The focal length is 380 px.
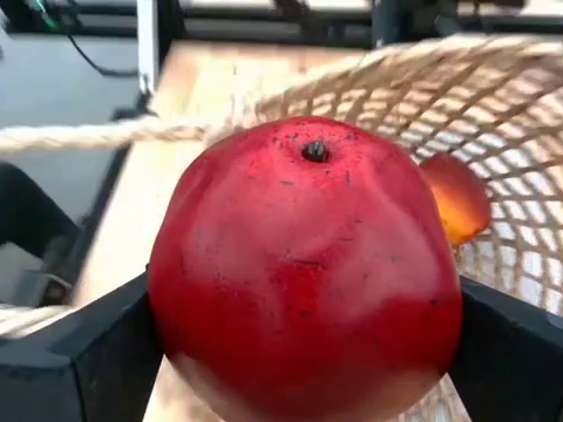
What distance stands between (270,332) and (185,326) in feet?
0.060

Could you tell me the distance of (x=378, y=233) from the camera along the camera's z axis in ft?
0.233

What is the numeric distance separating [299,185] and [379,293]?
25mm

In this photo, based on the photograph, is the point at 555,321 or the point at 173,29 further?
the point at 173,29

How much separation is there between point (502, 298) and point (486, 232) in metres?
0.337

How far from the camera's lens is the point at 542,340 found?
6.6 cm

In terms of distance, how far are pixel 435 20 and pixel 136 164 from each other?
0.448 meters

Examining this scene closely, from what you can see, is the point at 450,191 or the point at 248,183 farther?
the point at 450,191

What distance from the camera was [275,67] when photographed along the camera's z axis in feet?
1.792

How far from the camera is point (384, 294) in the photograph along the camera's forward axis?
70 mm

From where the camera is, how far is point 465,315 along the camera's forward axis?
0.283 ft

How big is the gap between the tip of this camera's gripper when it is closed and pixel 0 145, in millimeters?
150

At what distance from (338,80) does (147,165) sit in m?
0.309

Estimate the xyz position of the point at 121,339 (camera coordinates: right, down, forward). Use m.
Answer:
(-0.031, 0.025, 0.072)

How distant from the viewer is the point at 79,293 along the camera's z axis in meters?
0.374

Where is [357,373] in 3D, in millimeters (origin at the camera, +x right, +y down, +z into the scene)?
(14, 30, 71)

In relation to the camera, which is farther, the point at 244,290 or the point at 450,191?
the point at 450,191

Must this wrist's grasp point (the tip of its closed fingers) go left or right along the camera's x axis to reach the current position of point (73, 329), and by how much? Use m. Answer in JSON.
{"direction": "left", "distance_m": 0.043}

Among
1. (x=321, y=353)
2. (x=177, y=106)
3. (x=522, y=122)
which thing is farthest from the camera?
(x=177, y=106)

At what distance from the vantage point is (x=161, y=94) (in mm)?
520

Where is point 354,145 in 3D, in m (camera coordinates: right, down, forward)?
(0.015, -0.014, 0.080)

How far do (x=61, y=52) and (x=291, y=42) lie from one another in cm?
182.5

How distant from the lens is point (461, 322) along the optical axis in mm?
86

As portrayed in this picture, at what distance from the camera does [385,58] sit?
0.711 ft

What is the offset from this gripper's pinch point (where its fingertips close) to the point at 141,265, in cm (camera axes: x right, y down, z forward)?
(-15.3, 3.8, 28.1)

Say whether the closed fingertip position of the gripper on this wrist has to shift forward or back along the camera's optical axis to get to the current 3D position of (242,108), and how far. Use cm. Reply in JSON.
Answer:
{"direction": "forward", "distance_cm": 9.4}

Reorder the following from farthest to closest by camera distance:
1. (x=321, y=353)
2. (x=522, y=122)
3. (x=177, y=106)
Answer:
(x=177, y=106) > (x=522, y=122) > (x=321, y=353)
